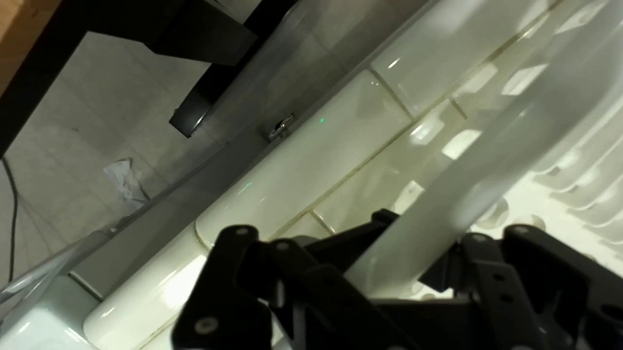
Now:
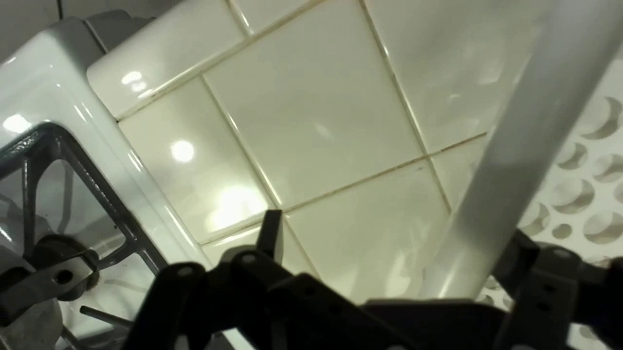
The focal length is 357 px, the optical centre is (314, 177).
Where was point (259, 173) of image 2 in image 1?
out of view
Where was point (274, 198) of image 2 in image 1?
out of view
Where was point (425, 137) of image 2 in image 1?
hidden
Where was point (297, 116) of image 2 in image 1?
hidden
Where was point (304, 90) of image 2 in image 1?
hidden
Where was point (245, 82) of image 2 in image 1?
hidden
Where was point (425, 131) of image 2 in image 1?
hidden
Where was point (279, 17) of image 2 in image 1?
hidden
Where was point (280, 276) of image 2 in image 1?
on the gripper
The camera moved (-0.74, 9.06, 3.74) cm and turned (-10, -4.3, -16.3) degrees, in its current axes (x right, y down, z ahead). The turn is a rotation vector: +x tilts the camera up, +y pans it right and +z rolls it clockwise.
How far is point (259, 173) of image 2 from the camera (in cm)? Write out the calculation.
Match in image 1: out of view, so can't triangulate
Depth by eye ≈ 25.4 cm
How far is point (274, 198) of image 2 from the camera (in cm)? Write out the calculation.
Match in image 1: out of view, so can't triangulate
Depth by eye ≈ 25.9 cm
